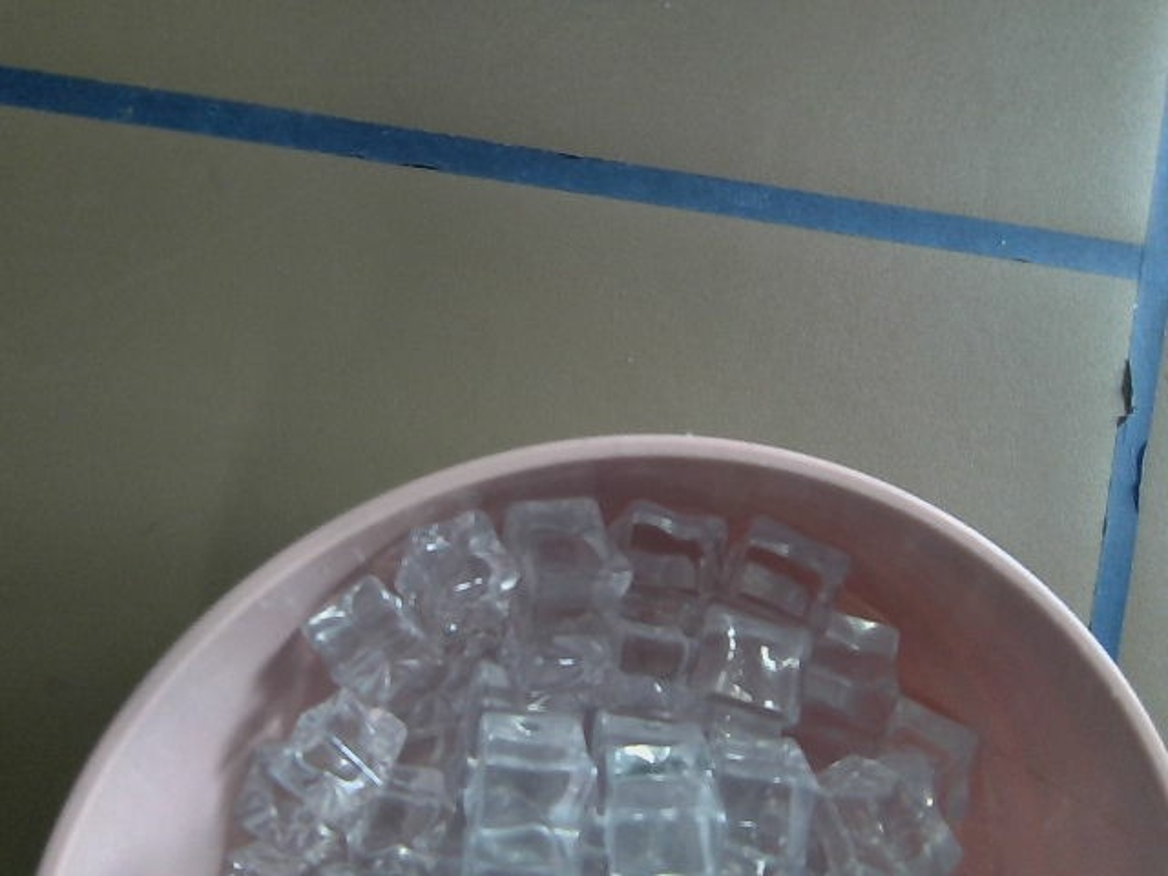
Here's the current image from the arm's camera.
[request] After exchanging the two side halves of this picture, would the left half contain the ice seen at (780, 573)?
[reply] yes
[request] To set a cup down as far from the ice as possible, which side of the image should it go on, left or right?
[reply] left
